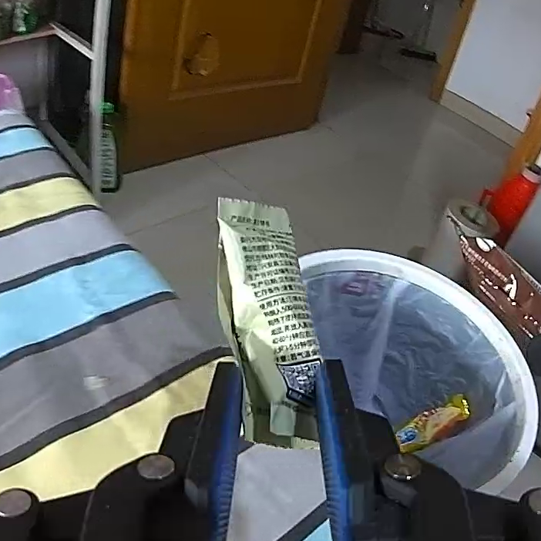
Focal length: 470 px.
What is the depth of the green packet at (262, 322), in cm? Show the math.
Actual span ~ 2.6 cm
Edges: (224, 331), (309, 313)
Apparent span = sqrt((309 - 224)**2 + (331 - 313)**2) = 87 px
Distance = focal length * actual span / apparent span = 470 * 2.6 / 87 = 14.0 cm
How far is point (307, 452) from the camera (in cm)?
21.8
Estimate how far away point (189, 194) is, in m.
1.244
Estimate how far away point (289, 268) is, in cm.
14.6
